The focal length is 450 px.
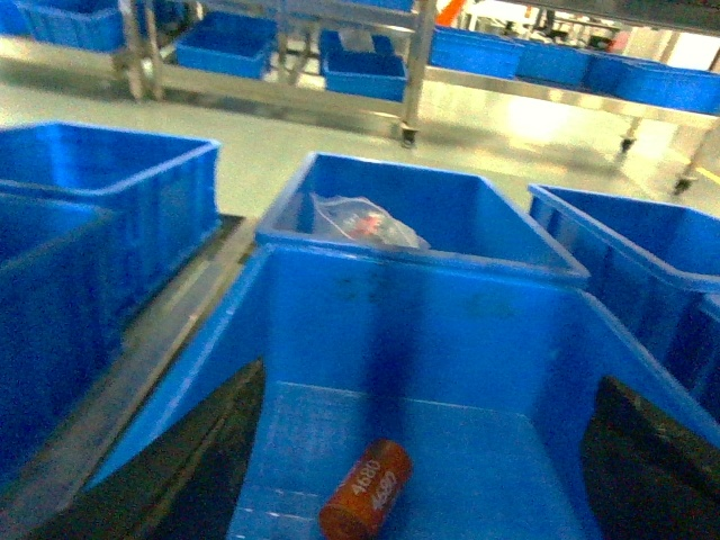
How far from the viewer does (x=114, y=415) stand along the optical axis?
1.315 feet

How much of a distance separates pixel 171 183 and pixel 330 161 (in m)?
0.303

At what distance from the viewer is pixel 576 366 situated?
16.62 inches

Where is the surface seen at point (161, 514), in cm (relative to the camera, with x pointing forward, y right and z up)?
(6.0, -2.8, -3.1)

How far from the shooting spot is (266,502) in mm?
357

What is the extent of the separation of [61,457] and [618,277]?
0.624 meters

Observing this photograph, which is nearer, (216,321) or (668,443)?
(668,443)

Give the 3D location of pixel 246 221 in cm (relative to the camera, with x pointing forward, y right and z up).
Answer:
(88.0, -23.6, 11.6)

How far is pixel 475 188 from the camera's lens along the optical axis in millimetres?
880

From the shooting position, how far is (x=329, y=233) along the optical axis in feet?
2.278

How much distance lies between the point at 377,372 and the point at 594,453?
38.8cm

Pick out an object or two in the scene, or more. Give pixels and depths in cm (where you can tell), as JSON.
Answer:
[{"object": "clear plastic bag", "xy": [366, 225]}, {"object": "orange cap", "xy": [366, 489], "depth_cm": 33.2}]

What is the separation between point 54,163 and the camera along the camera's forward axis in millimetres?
836

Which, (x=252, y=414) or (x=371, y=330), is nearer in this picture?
(x=252, y=414)

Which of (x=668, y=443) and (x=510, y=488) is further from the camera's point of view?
(x=510, y=488)

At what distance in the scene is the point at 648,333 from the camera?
1.710 ft

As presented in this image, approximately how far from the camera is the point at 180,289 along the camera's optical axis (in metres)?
0.652

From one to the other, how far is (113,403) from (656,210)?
0.982 m
